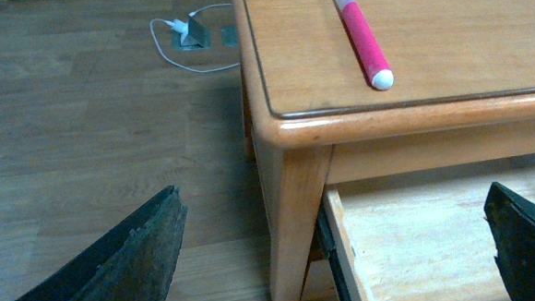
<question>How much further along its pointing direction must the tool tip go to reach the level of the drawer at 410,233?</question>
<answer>21.6cm</answer>
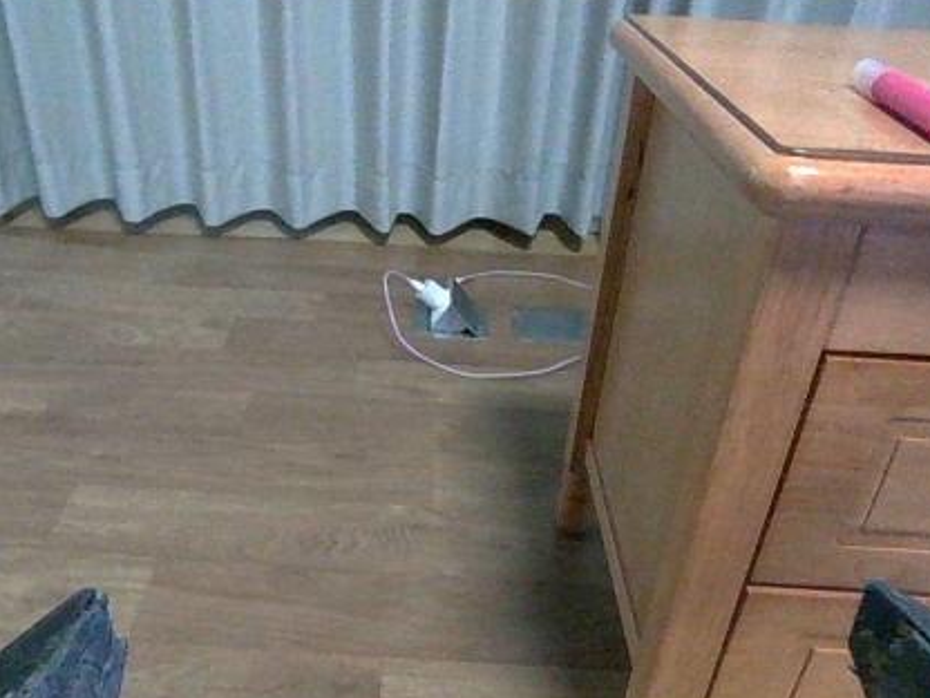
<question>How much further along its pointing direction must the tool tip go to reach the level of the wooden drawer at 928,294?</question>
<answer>31.4cm</answer>
